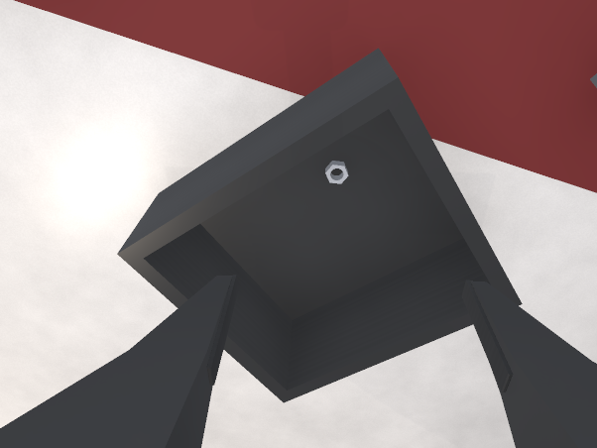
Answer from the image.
**how far ahead along the gripper direction is the nut
(in meters)**
0.092

**For this frame, decide whether the end effector is aligned with the bin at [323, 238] to within 0.03 metres. Return a boolean.**
false

**How far do the fingertips need to slide left or right to match up with the point at [312, 384] in meters?**
left 0.012

**Along the approach axis only, how far from the fingertips to the bin in meters?**
0.094

**For the nut, what's the left/right correction for the gripper in meters?**
left 0.001

**Is the point at [583, 279] within a radius of 0.1 metres around the gripper fingertips? Return a boolean.**
false

